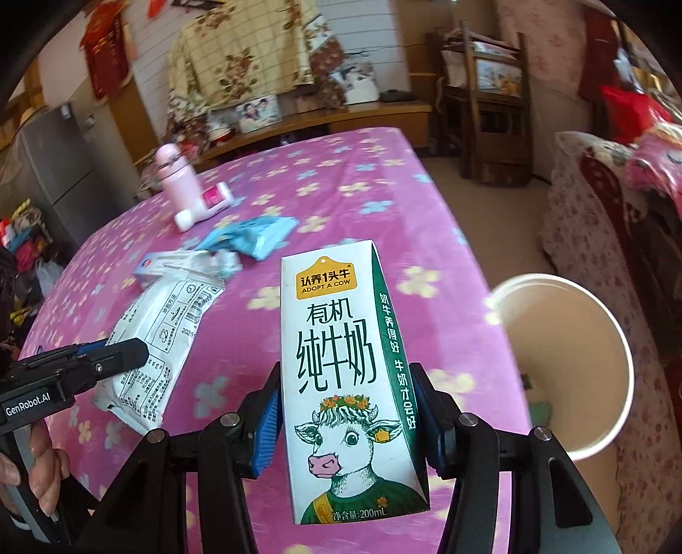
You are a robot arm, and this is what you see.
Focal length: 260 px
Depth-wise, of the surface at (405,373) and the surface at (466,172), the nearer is the surface at (405,373).
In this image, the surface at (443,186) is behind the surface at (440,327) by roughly 99.9 cm.
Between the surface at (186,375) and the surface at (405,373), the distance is 22.0 cm.
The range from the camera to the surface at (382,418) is 8.1 cm.
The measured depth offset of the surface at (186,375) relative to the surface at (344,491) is 14.7 cm.
